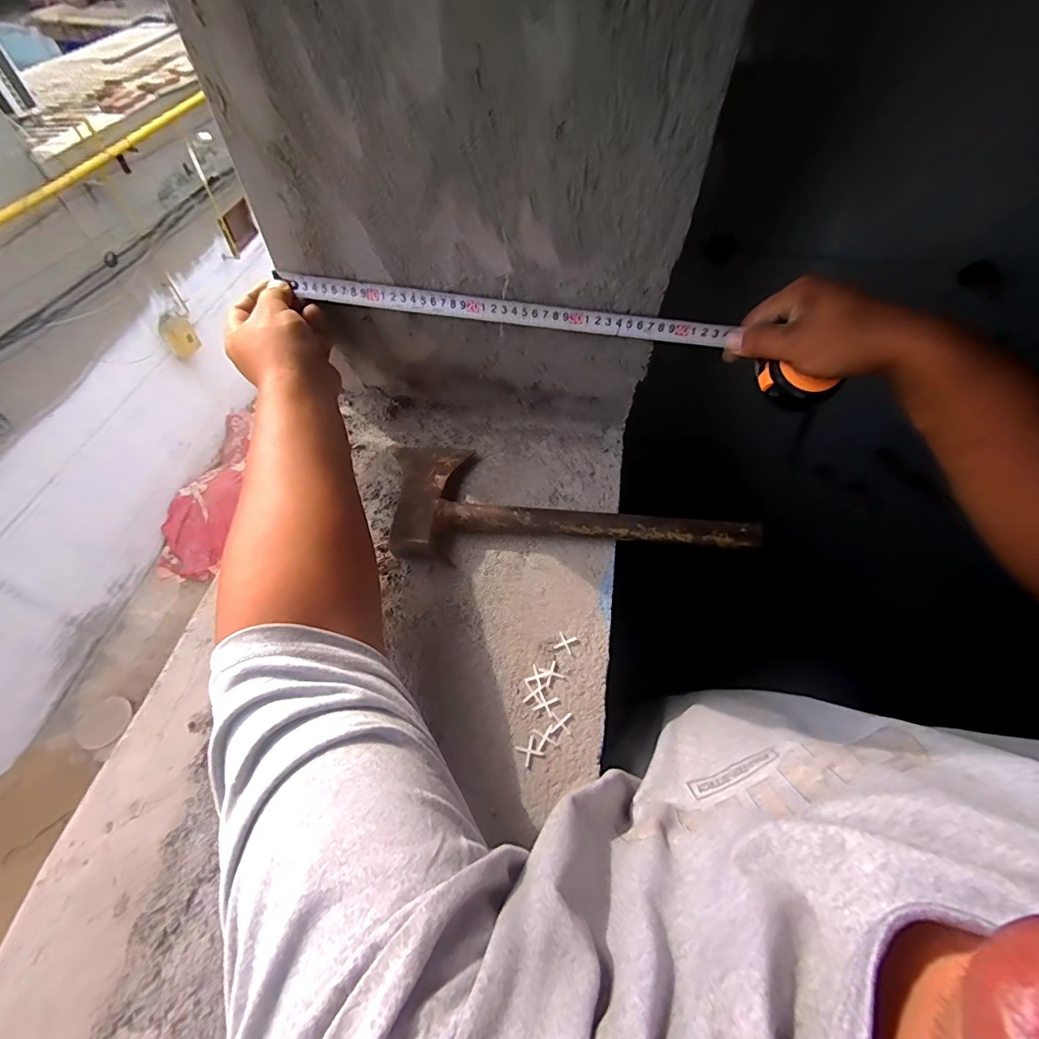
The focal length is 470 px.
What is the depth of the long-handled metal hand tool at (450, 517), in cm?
47.1
